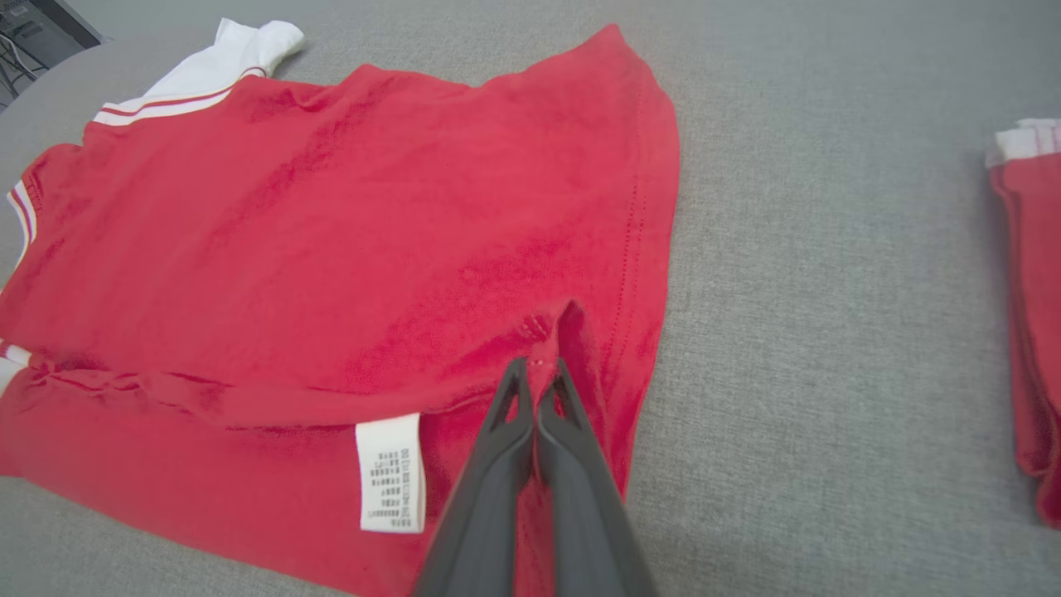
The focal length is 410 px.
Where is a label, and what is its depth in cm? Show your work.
Position in the image: (390, 472)
Opposite edges: (388, 420), (393, 533)
Apparent span = √((393 - 388)² + (533 - 420)²) = 113 px
Physical span ≈ 3.2 cm
Depth = focal length × physical span / apparent span = 410 × 3.2 / 113 = 11.6 cm
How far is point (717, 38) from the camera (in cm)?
21.3
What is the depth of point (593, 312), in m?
0.153
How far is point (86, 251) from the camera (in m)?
0.228
